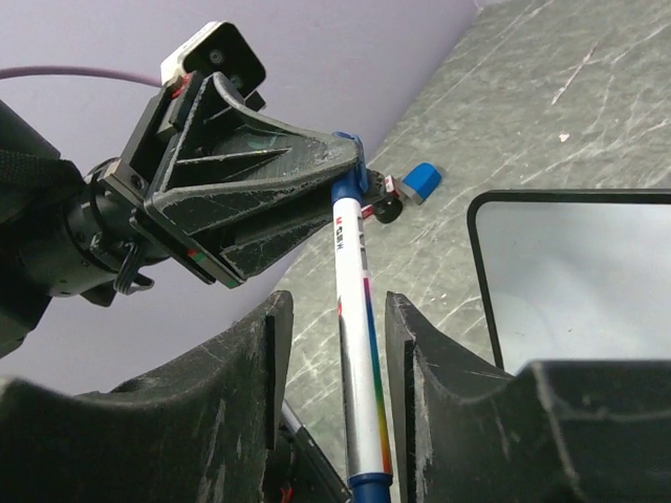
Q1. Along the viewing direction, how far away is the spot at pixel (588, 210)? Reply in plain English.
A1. Depth: 7.9 inches.

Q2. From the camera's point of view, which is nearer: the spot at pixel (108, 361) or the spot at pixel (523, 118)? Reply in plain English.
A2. It looks like the spot at pixel (523, 118) is nearer.

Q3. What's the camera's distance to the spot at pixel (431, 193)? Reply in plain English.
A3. Looks like 23.6 inches.

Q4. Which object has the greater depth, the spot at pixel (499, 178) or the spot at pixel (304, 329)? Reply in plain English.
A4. The spot at pixel (304, 329) lies farther out.

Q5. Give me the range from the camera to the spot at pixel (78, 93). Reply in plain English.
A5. I'd say 22.3 inches.

